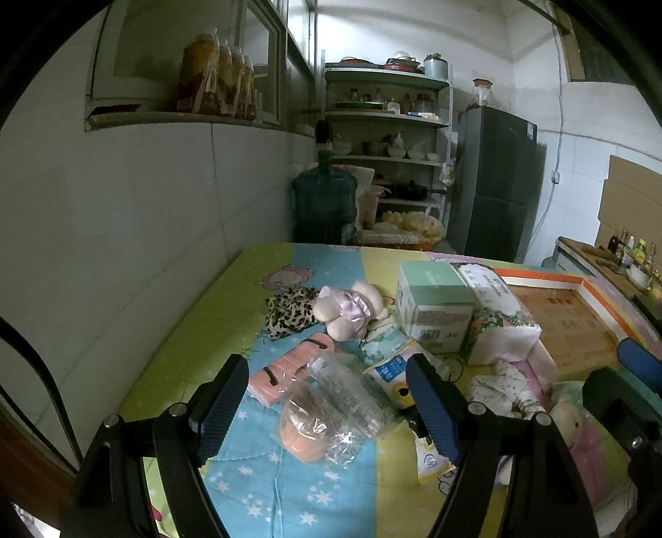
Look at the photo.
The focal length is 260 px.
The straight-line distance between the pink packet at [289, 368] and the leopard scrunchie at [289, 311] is 77 millimetres.
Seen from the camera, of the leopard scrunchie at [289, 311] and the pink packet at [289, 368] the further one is the leopard scrunchie.
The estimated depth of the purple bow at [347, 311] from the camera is 248 millimetres.
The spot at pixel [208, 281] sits 390 millimetres from the camera.
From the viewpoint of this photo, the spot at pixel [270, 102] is 878 millimetres away.
